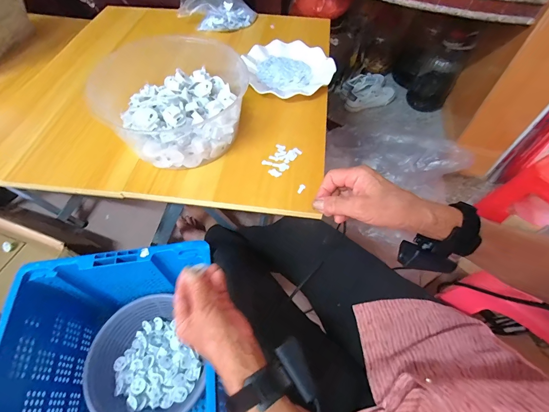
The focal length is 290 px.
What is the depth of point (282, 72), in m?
0.584
